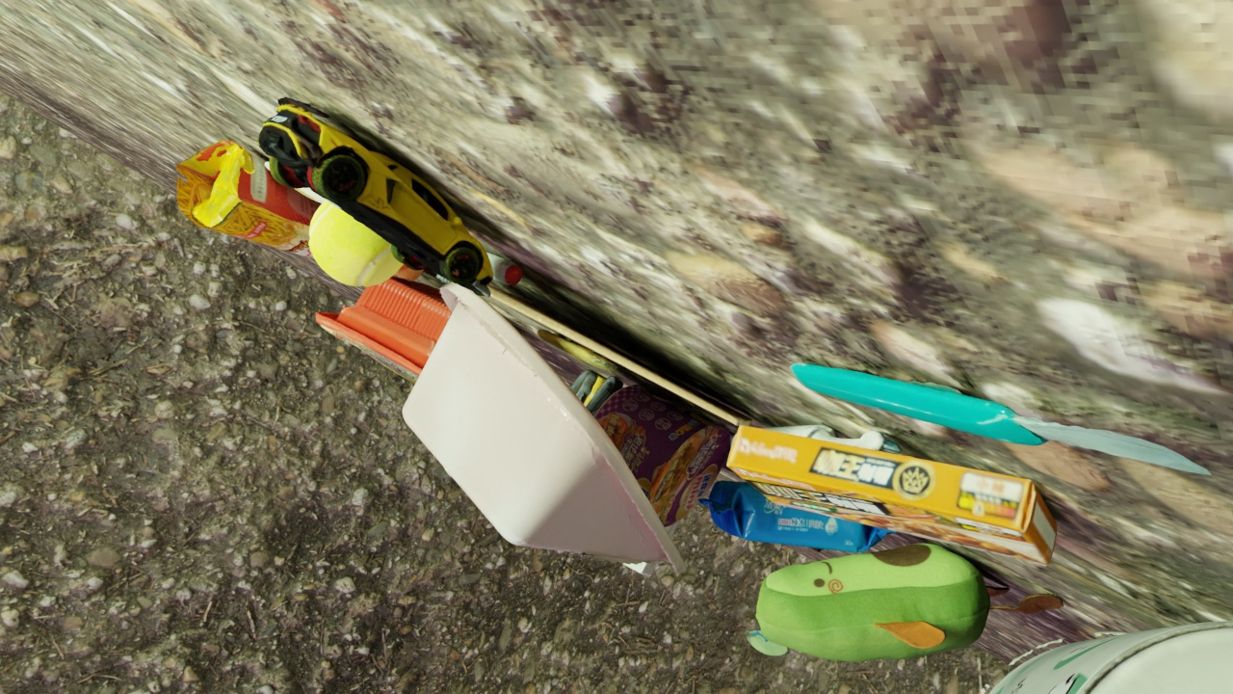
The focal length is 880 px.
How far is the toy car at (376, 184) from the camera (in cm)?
48.7
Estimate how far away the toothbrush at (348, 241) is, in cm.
71.7
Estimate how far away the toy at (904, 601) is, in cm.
75.4
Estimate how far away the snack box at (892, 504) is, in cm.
46.2
